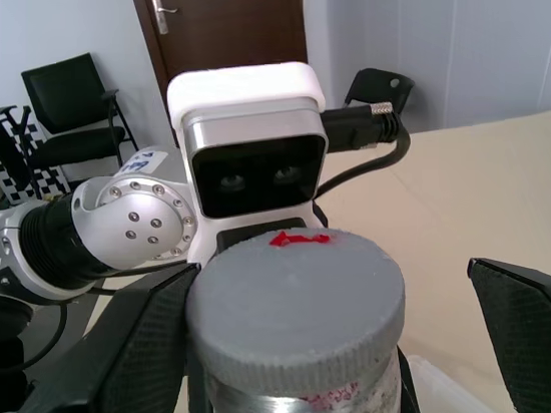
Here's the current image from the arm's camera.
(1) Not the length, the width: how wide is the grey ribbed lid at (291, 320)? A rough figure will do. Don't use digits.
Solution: four centimetres
